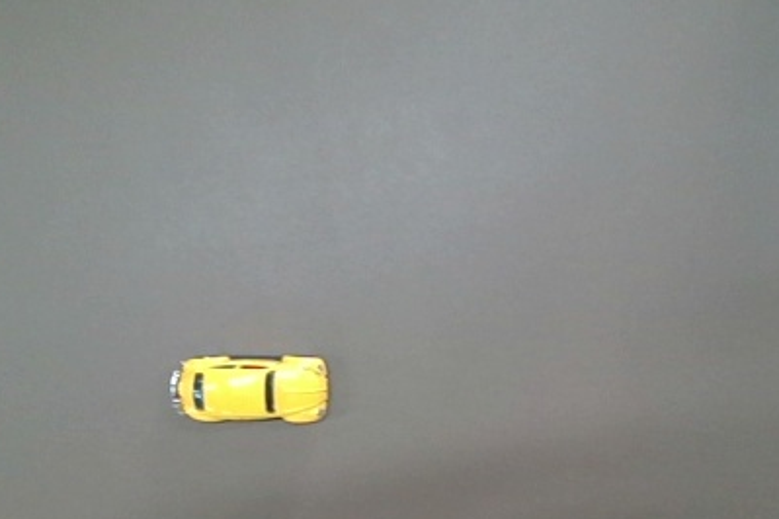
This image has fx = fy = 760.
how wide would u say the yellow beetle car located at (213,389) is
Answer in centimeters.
I'd put it at 4.5 cm.

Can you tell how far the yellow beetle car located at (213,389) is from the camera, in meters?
I'd say 0.521 m.

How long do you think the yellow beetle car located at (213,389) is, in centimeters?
around 11.2 cm

